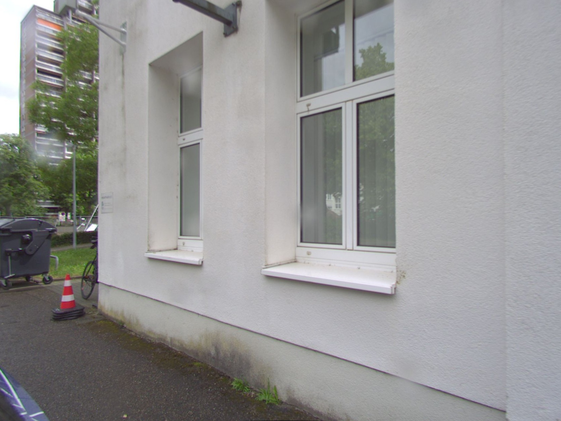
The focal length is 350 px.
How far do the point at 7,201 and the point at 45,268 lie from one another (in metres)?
48.2

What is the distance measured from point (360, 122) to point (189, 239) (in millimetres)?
2902

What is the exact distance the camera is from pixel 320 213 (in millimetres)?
3367

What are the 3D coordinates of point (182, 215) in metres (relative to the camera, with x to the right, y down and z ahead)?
(-1.23, 0.06, 4.46)

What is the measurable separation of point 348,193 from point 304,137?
70 centimetres

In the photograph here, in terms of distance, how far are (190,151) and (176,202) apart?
0.67m

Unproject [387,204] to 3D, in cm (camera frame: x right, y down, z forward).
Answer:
(87, -5, 282)

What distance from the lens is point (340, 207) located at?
3.45m

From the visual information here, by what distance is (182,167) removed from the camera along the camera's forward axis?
14.7ft

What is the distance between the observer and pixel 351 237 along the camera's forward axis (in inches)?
109

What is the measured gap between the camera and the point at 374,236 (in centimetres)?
320

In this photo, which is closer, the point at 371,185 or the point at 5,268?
the point at 371,185

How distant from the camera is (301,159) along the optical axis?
3144 mm

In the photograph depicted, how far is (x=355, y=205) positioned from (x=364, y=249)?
1.13 ft

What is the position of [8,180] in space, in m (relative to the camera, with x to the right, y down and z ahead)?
(-36.62, -3.86, 47.70)

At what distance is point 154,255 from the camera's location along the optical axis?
13.9 feet

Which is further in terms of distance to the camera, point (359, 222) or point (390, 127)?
point (390, 127)

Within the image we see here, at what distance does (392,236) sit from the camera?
293 cm

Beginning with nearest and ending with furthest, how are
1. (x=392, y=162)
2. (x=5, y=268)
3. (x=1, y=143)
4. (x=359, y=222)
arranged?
(x=359, y=222) < (x=392, y=162) < (x=5, y=268) < (x=1, y=143)

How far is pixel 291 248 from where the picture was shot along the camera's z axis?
9.90 feet

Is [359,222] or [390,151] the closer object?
[359,222]

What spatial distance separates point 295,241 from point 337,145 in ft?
3.59

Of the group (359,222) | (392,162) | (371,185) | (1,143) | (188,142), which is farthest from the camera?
(1,143)
